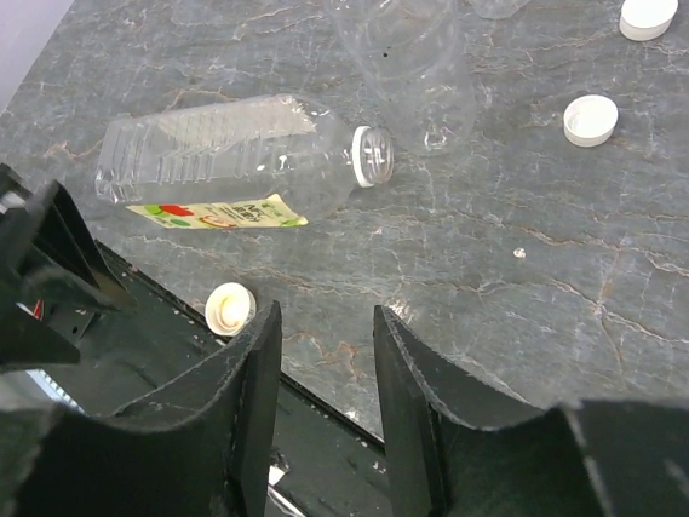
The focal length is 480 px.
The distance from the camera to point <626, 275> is 0.284 m.
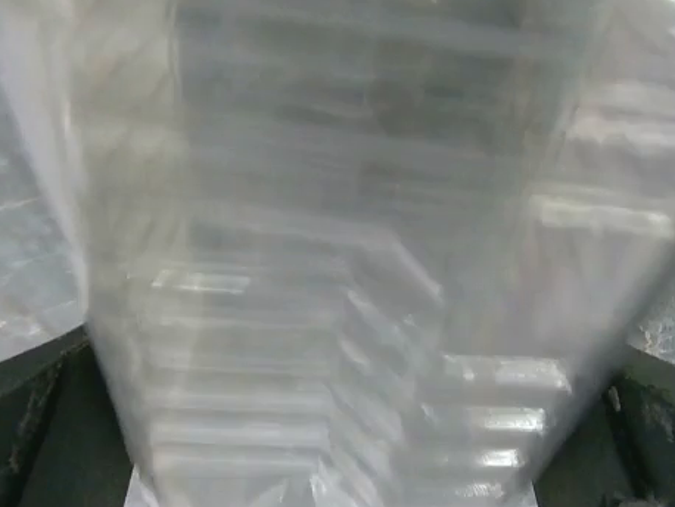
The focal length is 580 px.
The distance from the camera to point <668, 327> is 0.178 m.
